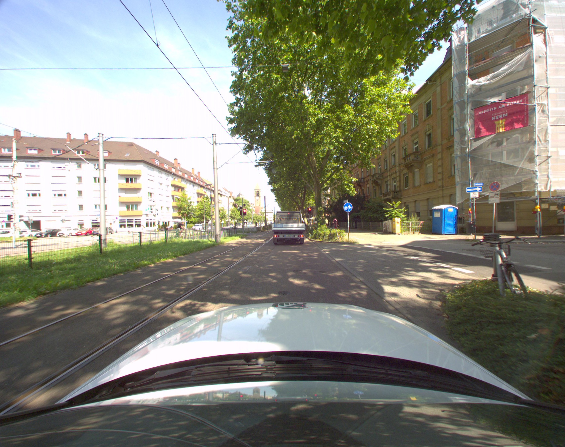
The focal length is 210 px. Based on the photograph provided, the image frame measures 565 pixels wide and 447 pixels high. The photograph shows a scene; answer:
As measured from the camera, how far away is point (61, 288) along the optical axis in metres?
4.86

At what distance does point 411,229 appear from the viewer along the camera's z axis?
1738cm

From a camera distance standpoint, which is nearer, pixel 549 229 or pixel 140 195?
pixel 549 229

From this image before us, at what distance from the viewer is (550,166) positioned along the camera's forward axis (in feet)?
43.7

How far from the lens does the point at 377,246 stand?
11549 millimetres

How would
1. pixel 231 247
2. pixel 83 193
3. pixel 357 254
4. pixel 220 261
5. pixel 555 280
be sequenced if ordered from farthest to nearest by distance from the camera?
pixel 83 193 → pixel 231 247 → pixel 357 254 → pixel 220 261 → pixel 555 280

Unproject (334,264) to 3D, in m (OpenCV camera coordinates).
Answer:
(1.70, 1.48, 7.57)

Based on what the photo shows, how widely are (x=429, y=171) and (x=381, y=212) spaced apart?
6.76 m

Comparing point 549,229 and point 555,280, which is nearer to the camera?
point 555,280

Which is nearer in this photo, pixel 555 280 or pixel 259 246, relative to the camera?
pixel 555 280

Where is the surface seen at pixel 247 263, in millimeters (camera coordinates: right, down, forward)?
(-1431, 1514, 7811)

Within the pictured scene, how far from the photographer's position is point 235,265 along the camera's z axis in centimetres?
752

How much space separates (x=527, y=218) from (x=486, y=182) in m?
3.57

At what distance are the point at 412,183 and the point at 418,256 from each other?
21.3m

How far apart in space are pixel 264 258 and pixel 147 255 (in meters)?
5.46

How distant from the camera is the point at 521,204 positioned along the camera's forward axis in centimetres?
1531

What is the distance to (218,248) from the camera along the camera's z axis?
1267 cm

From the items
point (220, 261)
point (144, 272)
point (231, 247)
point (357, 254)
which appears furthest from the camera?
point (231, 247)

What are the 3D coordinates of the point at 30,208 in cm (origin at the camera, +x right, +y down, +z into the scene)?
(-5069, -267, 4183)

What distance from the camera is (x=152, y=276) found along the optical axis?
623cm

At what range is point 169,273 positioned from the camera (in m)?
6.57

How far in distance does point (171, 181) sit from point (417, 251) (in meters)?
61.2

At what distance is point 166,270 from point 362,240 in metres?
12.4
